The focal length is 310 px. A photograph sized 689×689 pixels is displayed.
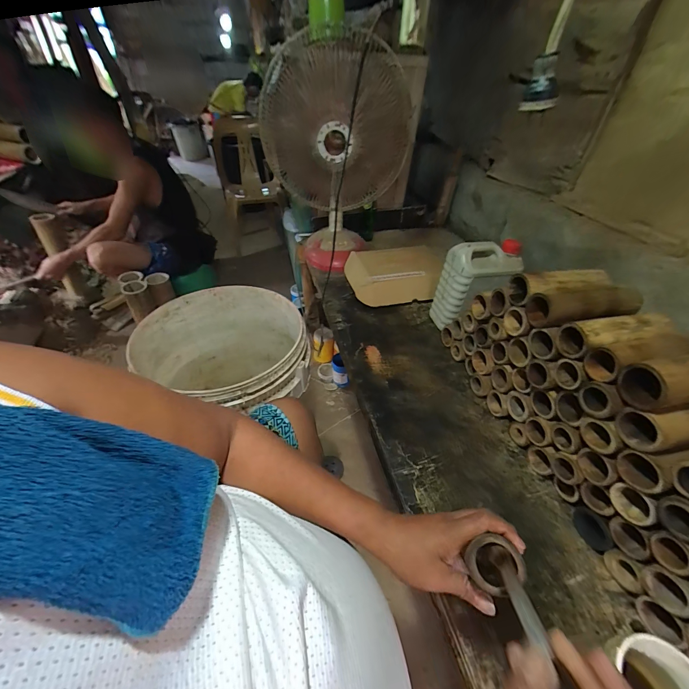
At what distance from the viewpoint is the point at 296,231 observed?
4.990 feet

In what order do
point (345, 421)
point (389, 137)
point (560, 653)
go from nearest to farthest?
point (560, 653)
point (389, 137)
point (345, 421)

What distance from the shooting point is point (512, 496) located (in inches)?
21.60

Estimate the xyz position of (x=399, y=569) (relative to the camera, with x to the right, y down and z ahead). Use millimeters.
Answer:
(59, 242, 337)

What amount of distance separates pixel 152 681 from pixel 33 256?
222.0 centimetres

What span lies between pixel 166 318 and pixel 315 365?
0.730 meters

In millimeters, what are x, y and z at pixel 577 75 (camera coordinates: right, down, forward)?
(581, -671, 782)

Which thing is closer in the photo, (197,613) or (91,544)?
(91,544)

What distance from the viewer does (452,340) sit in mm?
792

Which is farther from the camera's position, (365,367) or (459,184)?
(459,184)

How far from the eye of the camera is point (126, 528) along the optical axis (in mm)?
177

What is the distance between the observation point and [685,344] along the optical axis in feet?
1.426

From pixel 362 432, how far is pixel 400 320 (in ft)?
1.718

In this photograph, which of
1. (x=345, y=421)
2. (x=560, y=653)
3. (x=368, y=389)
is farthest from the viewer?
(x=345, y=421)

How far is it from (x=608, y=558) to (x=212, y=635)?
0.557m

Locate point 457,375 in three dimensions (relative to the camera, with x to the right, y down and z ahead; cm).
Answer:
(27.4, 7.4, 75.9)

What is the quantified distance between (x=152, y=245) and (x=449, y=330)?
1.435m

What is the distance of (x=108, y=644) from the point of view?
16.5 centimetres

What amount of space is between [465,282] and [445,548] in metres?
0.589

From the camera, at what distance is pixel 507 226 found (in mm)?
1119

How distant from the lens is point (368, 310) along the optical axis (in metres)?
0.921

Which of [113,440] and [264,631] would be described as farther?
[264,631]

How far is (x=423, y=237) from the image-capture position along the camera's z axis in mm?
1330
